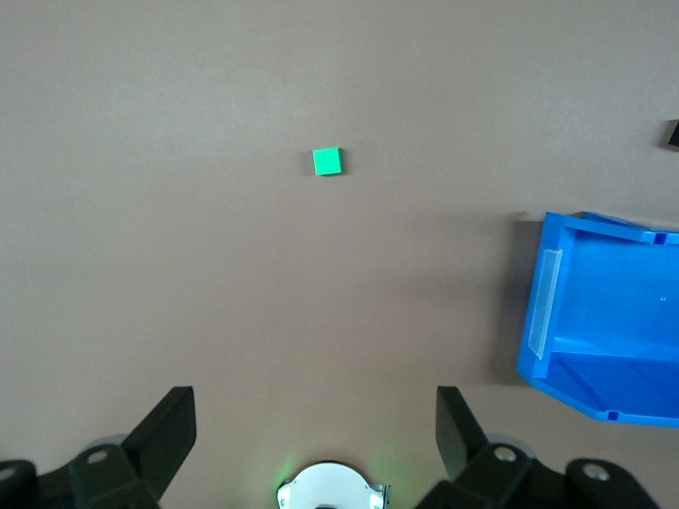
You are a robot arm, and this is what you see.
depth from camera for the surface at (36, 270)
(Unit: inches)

Roughly 26.1 in.

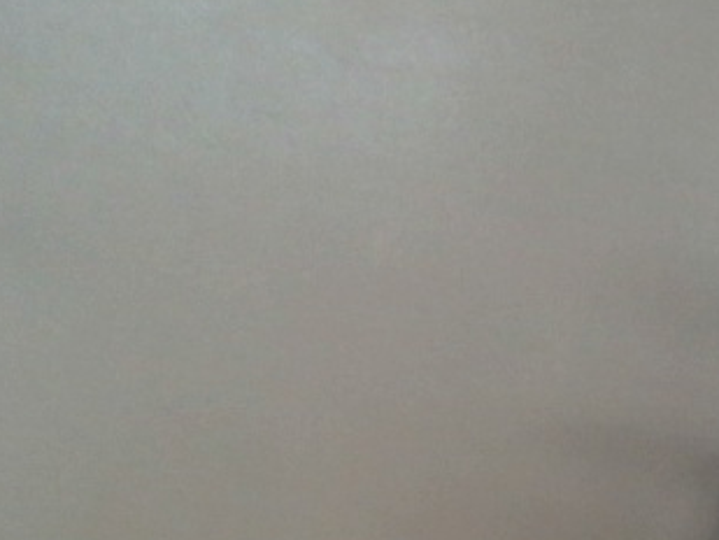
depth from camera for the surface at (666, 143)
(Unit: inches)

Roughly 22.2 in.

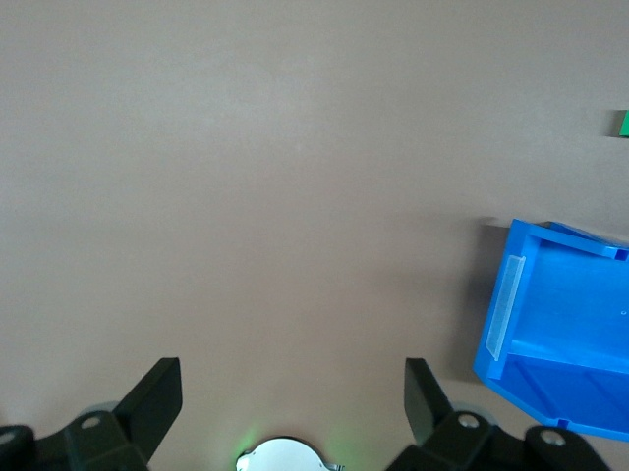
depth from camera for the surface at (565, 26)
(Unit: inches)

Roughly 19.8 in.

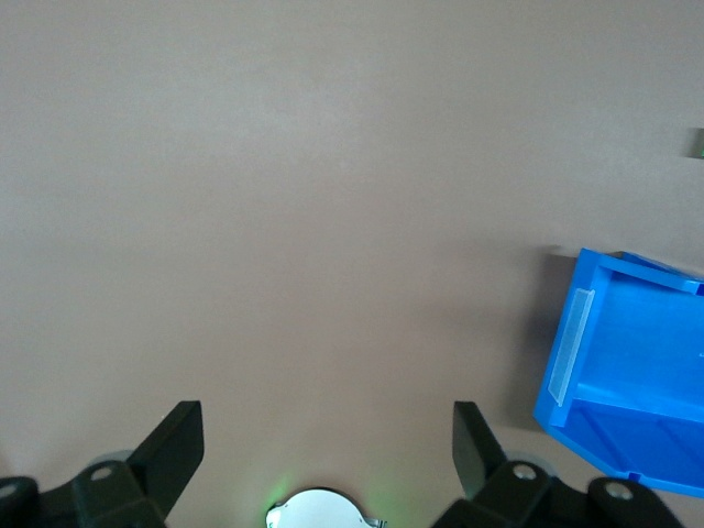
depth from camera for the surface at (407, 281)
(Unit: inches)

Roughly 23.8 in.

